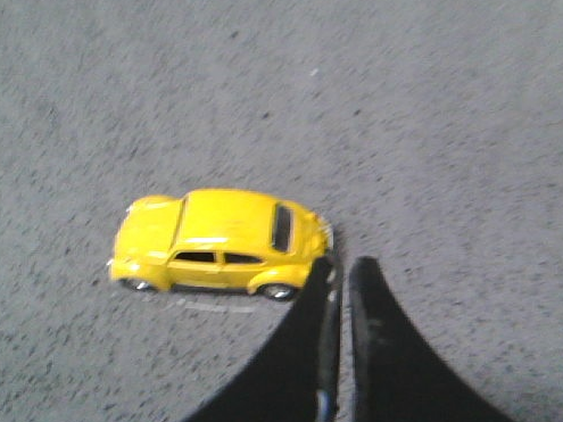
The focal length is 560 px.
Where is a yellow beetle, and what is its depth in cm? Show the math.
Location: (255, 241)
Opposite edges: (117, 234), (329, 250)
Apparent size = √((329 − 117)² + (250 − 234)²) = 213 px
Physical size ≈ 10.4 cm
Depth = focal length × physical size / apparent size = 560 × 10.4 / 213 = 27.3 cm
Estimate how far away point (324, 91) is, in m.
0.372
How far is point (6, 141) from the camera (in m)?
0.341
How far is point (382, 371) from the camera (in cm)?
7.2
